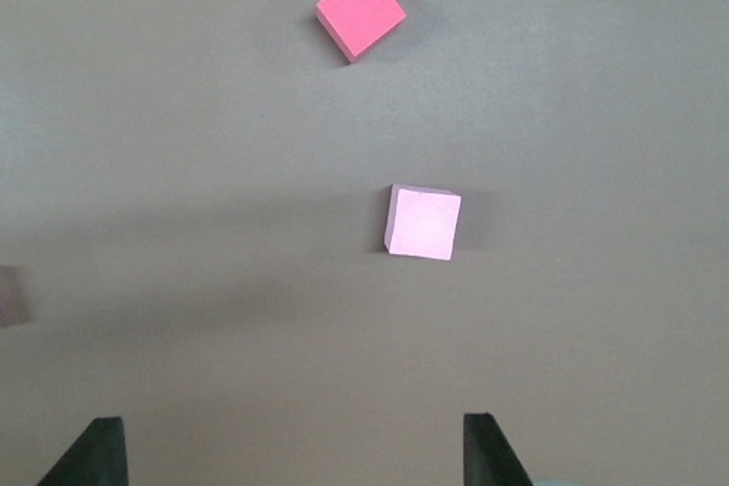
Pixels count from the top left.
- Does the pink block at pixel (x=422, y=219) have a width larger than 40 millimetres?
- Yes.
- What distance is there between the pink block at pixel (x=422, y=219) and the pink matte foam cube at pixel (x=358, y=11) (mm)? Reply in plain English.
- A string stretched from the pink block at pixel (x=422, y=219) to the pink matte foam cube at pixel (x=358, y=11) would measure 199 millimetres.
